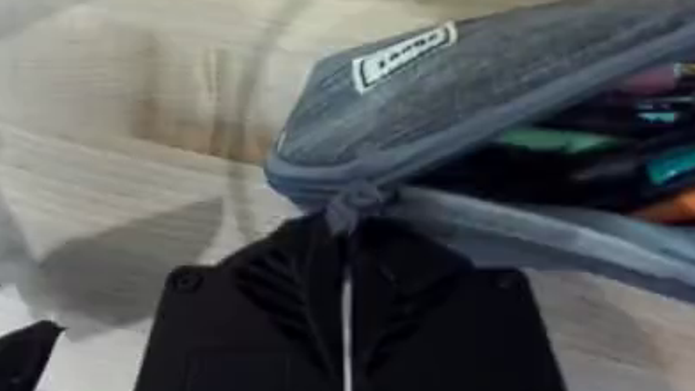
Q1. Work out which of point (678, 16) and point (213, 91) is closer to the camera.
A1. Point (678, 16)

Q2. Determine whether point (340, 193) is positioned farther from the camera than point (669, 38). Return a boolean.
A2. True

Q3. Please tell me the depth of point (264, 61) as seen from the camera. (in cm)
A3. 26.6 cm

Q4. Estimate the true distance between point (669, 38) and point (340, 193). (in cm)
A4. 9.6 cm

Q5. i need the depth for point (138, 133)
(in cm)
A5. 28.1 cm

Q6. Estimate, in the real 3D scene, the distance from point (213, 91) to point (676, 368). (in cm)
A6. 22.5 cm

Q7. depth of point (676, 368)
(in cm)
A7. 27.0 cm

